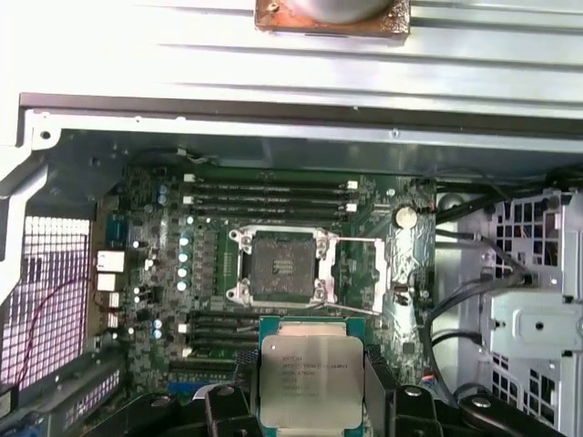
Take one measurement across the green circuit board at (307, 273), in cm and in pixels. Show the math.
True size: about 28.5 cm
Edge pixels: (129, 279), (433, 269)
Apparent size = sqrt((433 - 129)^2 + (279 - 269)^2) = 304 px
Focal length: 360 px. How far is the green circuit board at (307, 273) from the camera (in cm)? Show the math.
Depth = focal length * true size / apparent size = 360 * 28.5 / 304 = 33.8 cm
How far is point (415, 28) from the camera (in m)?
0.374
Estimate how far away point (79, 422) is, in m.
0.258
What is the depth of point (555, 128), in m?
0.194
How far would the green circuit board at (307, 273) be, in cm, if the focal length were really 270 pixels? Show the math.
Depth = focal length * true size / apparent size = 270 * 28.5 / 304 = 25.3 cm
